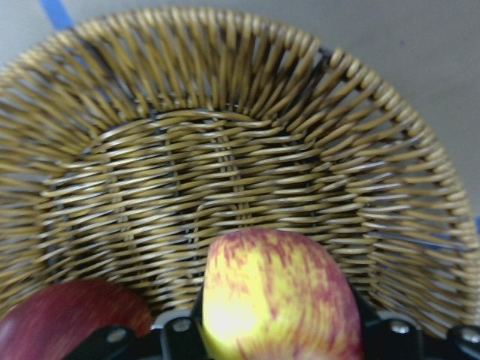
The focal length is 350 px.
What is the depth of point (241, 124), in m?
0.183
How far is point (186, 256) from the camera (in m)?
0.205
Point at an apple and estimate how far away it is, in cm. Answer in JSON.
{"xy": [279, 300], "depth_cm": 10.7}
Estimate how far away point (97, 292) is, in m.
0.179
